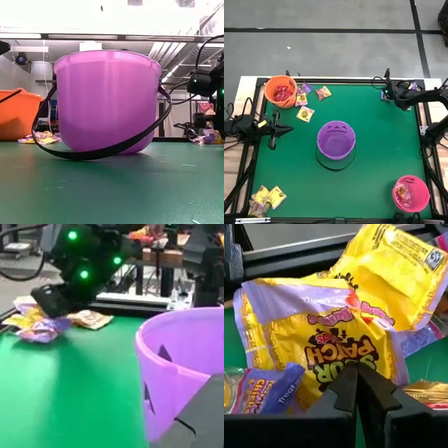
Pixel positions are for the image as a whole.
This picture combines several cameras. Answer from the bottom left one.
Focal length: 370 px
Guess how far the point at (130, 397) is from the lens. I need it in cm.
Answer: Approx. 47 cm
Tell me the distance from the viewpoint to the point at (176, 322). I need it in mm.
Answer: Approx. 354 mm
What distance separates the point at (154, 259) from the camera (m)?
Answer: Approx. 1.76 m
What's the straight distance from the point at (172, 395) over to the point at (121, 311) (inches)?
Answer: Approx. 22 in
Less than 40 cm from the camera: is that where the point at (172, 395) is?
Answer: Yes
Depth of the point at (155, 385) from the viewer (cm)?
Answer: Approx. 26 cm
